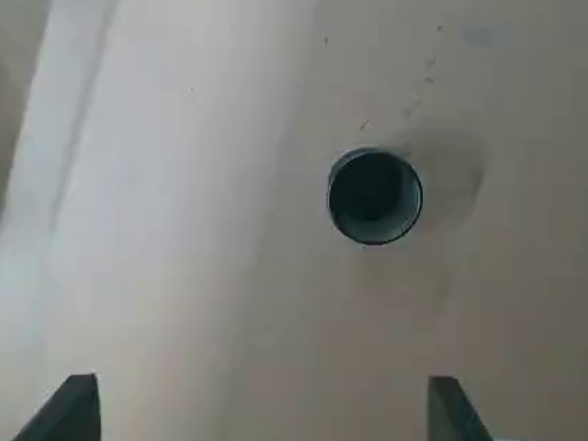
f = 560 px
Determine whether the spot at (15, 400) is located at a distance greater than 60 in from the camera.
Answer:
No.
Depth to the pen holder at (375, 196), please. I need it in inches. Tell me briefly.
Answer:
It's 23.8 in away.
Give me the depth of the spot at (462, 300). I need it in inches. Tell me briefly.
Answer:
The depth is 25.2 in.
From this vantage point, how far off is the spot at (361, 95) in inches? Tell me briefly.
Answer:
The camera is 23.7 in from the spot at (361, 95).
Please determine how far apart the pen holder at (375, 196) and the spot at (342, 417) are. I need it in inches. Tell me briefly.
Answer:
Approximately 10.6 in.
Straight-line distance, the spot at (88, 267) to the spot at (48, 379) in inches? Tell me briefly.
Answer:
Looks like 5.9 in.
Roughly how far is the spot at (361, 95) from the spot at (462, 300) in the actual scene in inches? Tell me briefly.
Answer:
About 10.2 in, straight-line.
